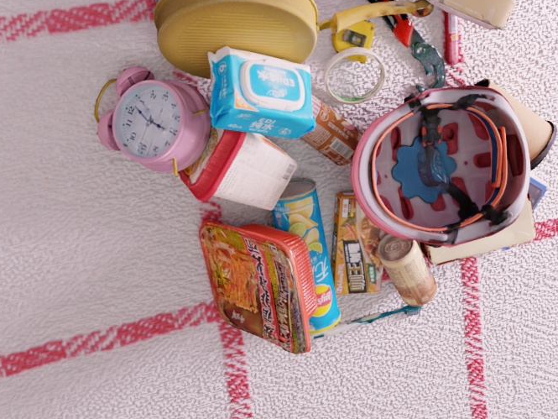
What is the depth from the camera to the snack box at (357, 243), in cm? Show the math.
Edges: (351, 191), (347, 294)
Real size across the view ≈ 15.1 cm
Size in the image = √((351 − 347)² + (294 − 191)²) = 103 px
Focal length ≈ 770 px
Distance = focal length × real size ÷ size in the image = 770 × 15.1 ÷ 103 = 112.9 cm
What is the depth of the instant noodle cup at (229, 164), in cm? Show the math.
Edges: (177, 171), (286, 186)
Real size across the view ≈ 14.4 cm
Size in the image = √((286 − 177)² + (186 − 171)²) = 110 px
Distance = focal length × real size ÷ size in the image = 770 × 14.4 ÷ 110 = 100.8 cm
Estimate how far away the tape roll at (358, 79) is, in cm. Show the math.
Edges: (323, 75), (385, 75)
Real size across the view ≈ 8.5 cm
Size in the image = 385 − 323 = 62 px
Distance = focal length × real size ÷ size in the image = 770 × 8.5 ÷ 62 = 105.6 cm
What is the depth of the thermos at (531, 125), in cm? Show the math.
Edges: (484, 79), (541, 162)
Real size across the view ≈ 14.7 cm
Size in the image = √((541 − 484)² + (162 − 79)²) = 101 px
Distance = focal length × real size ÷ size in the image = 770 × 14.7 ÷ 101 = 112.1 cm
